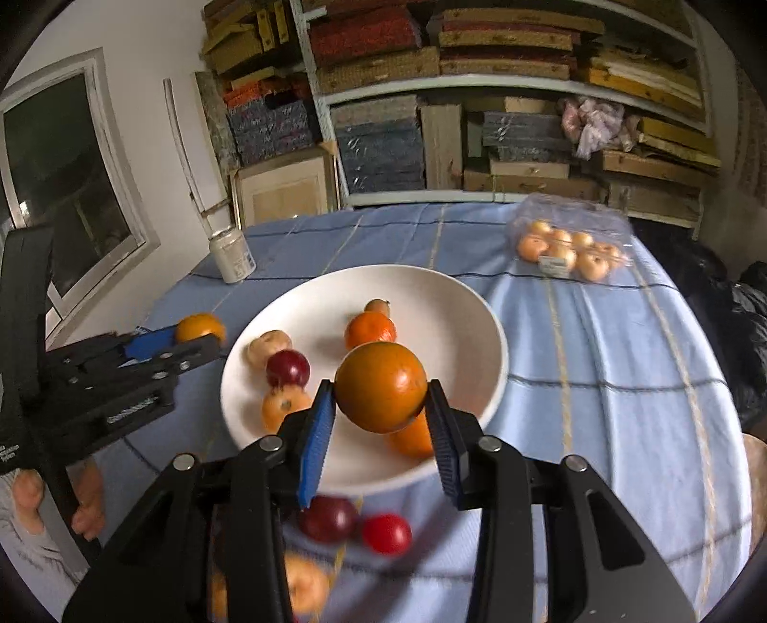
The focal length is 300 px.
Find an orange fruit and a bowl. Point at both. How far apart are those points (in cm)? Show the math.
Orange fruit: pixel (379, 379), depth ≈ 11.0 cm
Bowl: pixel (443, 321), depth ≈ 29.9 cm
Difference across the image ≈ 6.9 cm
Depth difference = 29.9 - 11.0 = 18.9 cm
Total distance = √(difference across the image² + depth difference²) = √(6.9² + 18.9²) = 20.1 cm
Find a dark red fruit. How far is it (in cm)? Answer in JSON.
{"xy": [329, 520], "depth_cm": 14.8}
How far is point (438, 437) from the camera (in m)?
0.10
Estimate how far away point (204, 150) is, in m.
1.22
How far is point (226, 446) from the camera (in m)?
0.23
